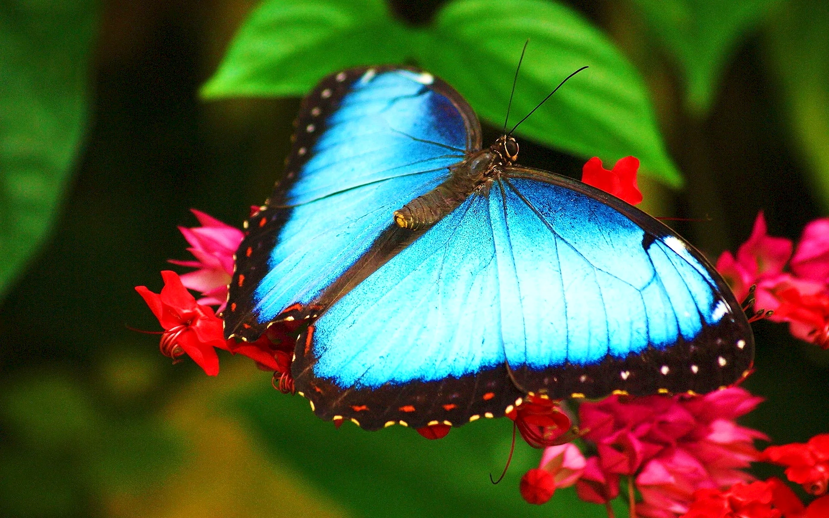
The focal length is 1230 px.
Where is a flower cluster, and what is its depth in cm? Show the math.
Location: (666, 446)
Opposite edges: (542, 466), (761, 434)
Size in the image = sqrt((761 - 542)**2 + (466 - 434)**2) = 221 px
Real size ~ 4.8 cm
Depth = focal length * real size / size in the image = 1230 * 4.8 / 221 = 26.7 cm
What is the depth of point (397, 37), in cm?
32.1
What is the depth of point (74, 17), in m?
0.347
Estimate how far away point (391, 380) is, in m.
0.254
